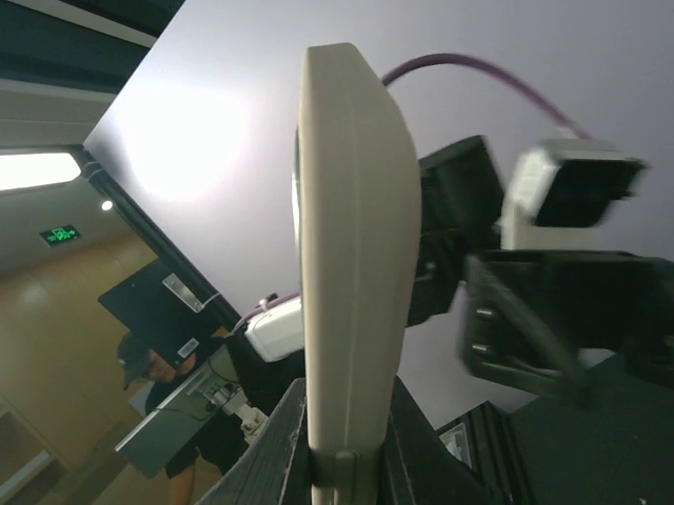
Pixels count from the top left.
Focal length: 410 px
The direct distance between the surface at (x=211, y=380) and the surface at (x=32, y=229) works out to 352.8 cm.
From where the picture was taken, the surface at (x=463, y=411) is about 84.3 cm away.
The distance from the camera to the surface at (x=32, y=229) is 358.9 cm.
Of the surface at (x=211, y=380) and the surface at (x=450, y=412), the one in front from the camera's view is the surface at (x=450, y=412).
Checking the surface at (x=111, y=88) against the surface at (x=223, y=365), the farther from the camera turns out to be the surface at (x=111, y=88).
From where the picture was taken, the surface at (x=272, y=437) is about 6.5 cm away.
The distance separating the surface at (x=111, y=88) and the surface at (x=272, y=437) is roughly 330.9 cm.
